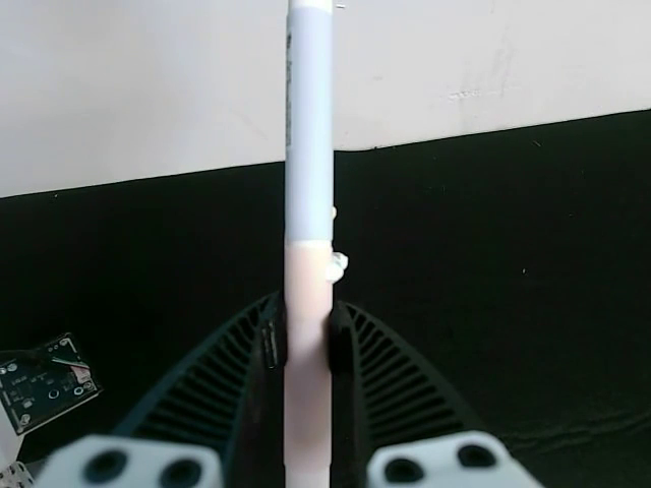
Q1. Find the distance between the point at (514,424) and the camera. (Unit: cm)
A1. 35.2 centimeters.

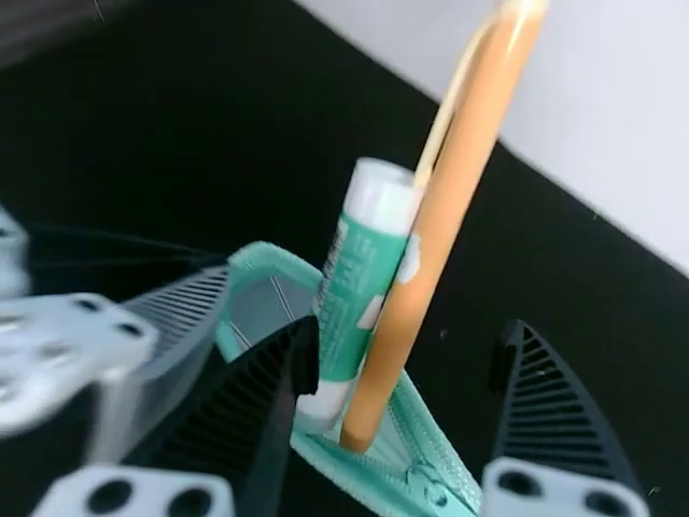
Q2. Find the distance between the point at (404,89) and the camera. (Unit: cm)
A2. 56.1 centimeters.

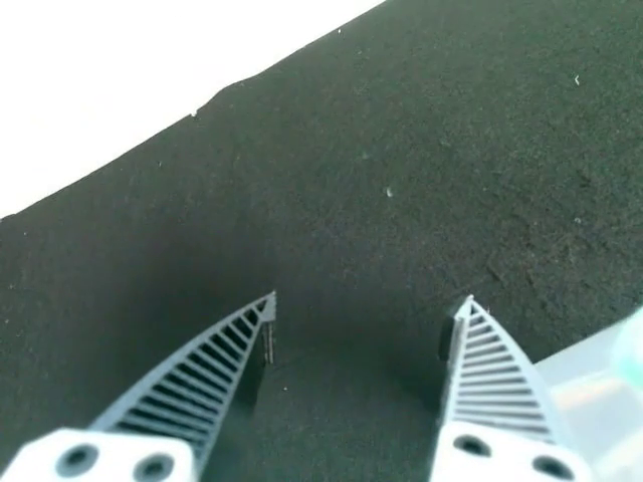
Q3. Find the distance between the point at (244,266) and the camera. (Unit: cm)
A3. 41.1 centimeters.

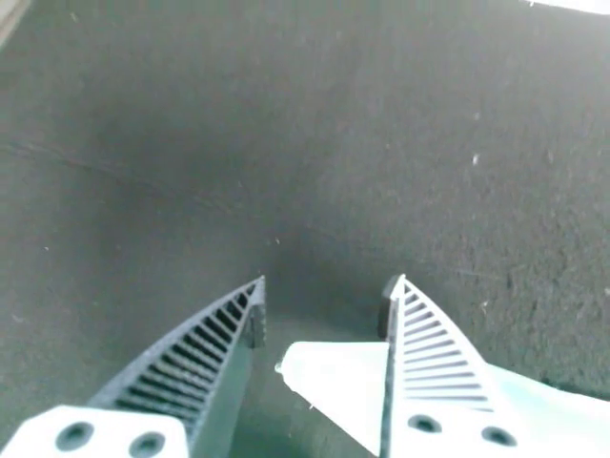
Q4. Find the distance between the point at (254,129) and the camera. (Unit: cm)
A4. 38.4 centimeters.

